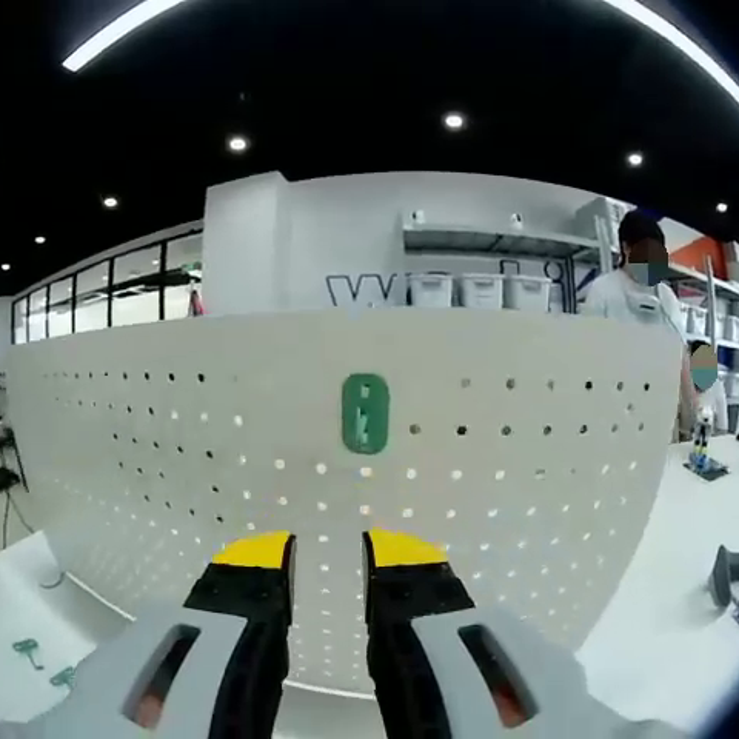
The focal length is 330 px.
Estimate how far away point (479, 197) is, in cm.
223.6
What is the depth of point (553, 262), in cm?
213.0
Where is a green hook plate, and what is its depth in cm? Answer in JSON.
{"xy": [365, 413], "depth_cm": 17.4}
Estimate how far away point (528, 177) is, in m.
2.088
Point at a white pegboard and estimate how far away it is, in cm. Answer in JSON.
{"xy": [139, 447], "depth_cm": 22.2}
